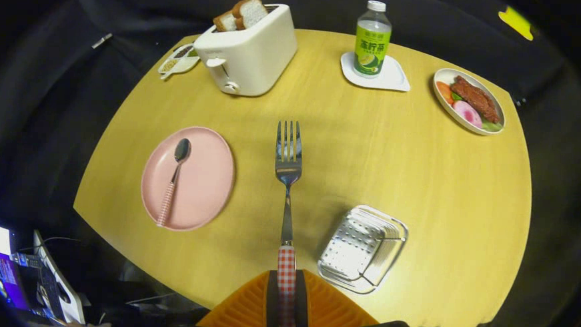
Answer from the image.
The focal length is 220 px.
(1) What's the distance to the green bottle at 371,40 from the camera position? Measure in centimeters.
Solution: Approximately 31 centimeters.
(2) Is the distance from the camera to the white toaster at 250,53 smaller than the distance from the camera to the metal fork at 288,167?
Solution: nope
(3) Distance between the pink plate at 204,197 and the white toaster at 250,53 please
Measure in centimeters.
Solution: ~29 centimeters
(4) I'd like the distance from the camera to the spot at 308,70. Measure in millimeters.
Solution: The spot at 308,70 sits about 461 millimeters away.
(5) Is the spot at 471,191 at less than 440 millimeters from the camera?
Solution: yep
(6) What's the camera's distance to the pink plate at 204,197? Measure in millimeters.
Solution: 353 millimeters from the camera.
